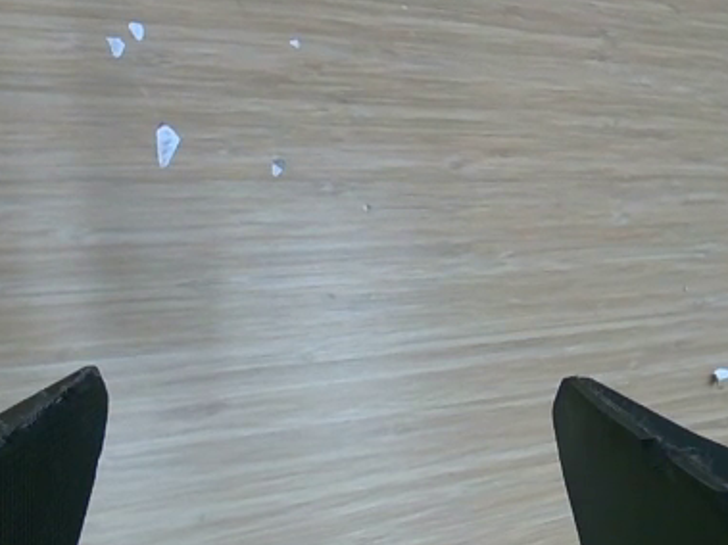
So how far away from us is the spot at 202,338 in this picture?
31.0 centimeters
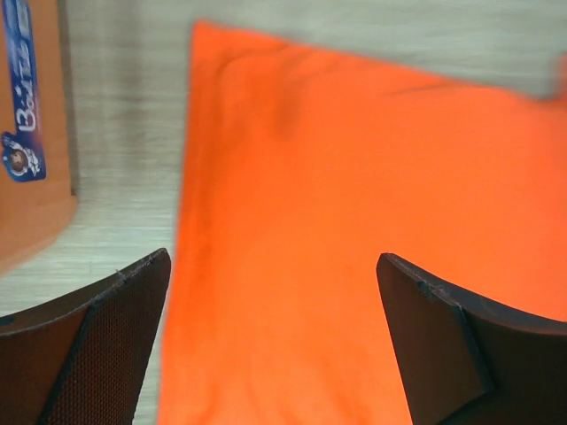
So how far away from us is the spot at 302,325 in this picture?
38.0 centimeters
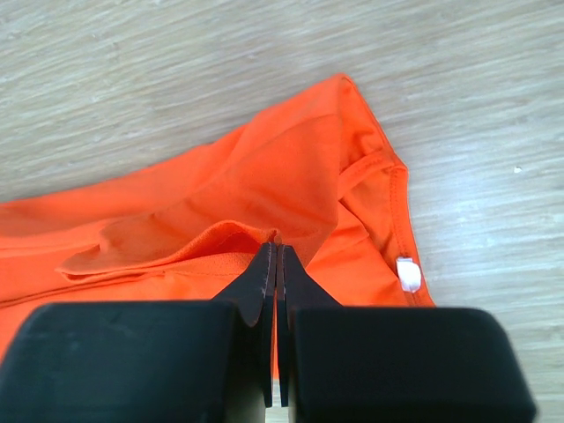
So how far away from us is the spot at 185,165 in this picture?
30.4 centimeters
